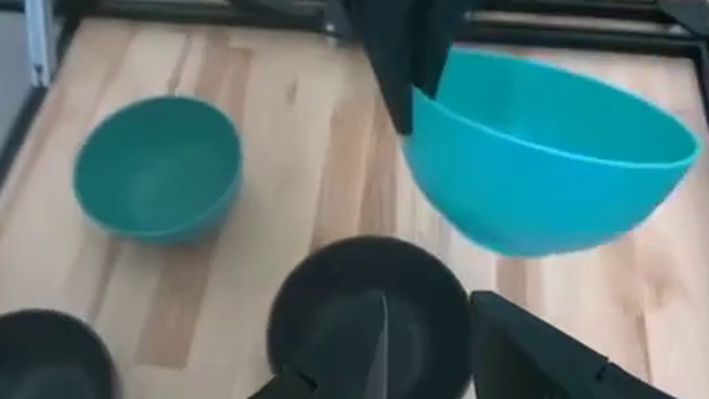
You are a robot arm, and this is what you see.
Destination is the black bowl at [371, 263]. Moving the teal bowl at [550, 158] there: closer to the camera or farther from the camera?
farther
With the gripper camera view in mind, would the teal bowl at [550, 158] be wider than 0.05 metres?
yep
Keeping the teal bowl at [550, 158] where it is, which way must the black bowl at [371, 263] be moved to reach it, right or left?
right
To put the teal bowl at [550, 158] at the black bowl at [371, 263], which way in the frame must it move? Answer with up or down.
down
